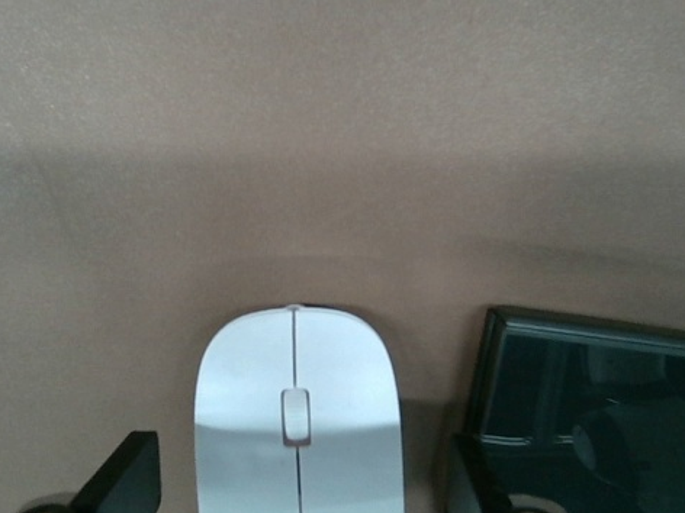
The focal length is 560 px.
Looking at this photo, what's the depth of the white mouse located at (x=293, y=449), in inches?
Around 5.7 in

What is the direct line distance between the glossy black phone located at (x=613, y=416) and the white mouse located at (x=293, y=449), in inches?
Around 3.6 in

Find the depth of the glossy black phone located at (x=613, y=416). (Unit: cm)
Around 16.0 cm

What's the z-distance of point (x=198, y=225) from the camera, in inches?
Around 6.1 in

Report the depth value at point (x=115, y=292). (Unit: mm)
Around 159 mm

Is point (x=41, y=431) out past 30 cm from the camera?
No

